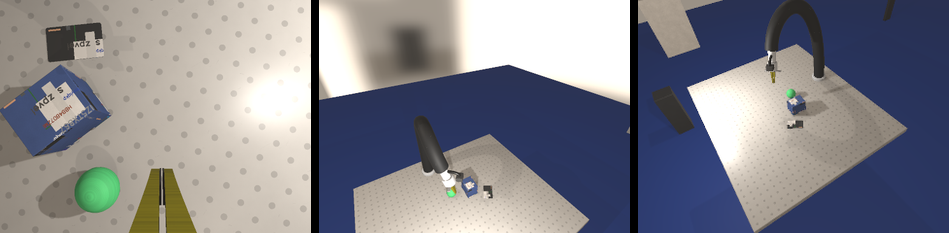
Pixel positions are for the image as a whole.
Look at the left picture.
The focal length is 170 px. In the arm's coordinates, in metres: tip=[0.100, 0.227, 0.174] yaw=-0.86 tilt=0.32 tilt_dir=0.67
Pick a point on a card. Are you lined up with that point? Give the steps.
Card: at (74, 42)
Spot straight below the gripper: (159, 148)
Error right in the picture ≈ -0.129 m
Error up in the picture ≈ 0.164 m
Picture right, in the arm's axes = (cos(yaw), sin(yaw)) = (cos(-0.86), sin(-0.86)) = (0.652, -0.758)
Picture up, in the arm's axes = (-sin(yaw), cos(yaw)) = (0.758, 0.652)
Move = error right · picture right + error up · picture up = -0.129 · (0.652, -0.758) + 0.164 · (0.758, 0.652) = (0.040, 0.205) m
New position = tip + move = (0.100, 0.227) + (0.040, 0.205) = (0.140, 0.432) m
Length of the move = √(0.040² + 0.205²) = 0.209 m
Lined up (within 0.02 m)? 0.209 ≥ 0.02, so no
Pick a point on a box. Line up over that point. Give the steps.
Box: at (55, 112)
Spot straight below the gripper: (159, 148)
Error right in the picture ≈ -0.117 m
Error up in the picture ≈ 0.048 m
Picture right, in the arm's axes = (cos(yaw), sin(yaw)) = (cos(-0.86), sin(-0.86)) = (0.652, -0.758)
Picture up, in the arm's axes = (-sin(yaw), cos(yaw)) = (0.758, 0.652)
Move = error right · picture right + error up · picture up = -0.117 · (0.652, -0.758) + 0.048 · (0.758, 0.652) = (-0.040, 0.120) m
New position = tip + move = (0.100, 0.227) + (-0.040, 0.120) = (0.060, 0.347) m
Length of the move = √((-0.040)² + 0.120²) = 0.126 m
Lined up to begin with (within 0.02 m)? 0.126 ≥ 0.02, so no
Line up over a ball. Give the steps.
Ball: at (97, 190)
Spot straight below the gripper: (159, 148)
Error right in the picture ≈ -0.075 m
Error up in the picture ≈ -0.042 m
Picture right, in the arm's axes = (cos(yaw), sin(yaw)) = (cos(-0.86), sin(-0.86)) = (0.652, -0.758)
Picture up, in the arm's axes = (-sin(yaw), cos(yaw)) = (0.758, 0.652)
Move = error right · picture right + error up · picture up = -0.075 · (0.652, -0.758) + (-0.042) · (0.758, 0.652) = (-0.081, 0.029) m
New position = tip + move = (0.100, 0.227) + (-0.081, 0.029) = (0.019, 0.256) m
Length of the move = √((-0.081)² + 0.029²) = 0.086 m
Lined up to begin with (within 0.02 m)? 0.086 ≥ 0.02, so no
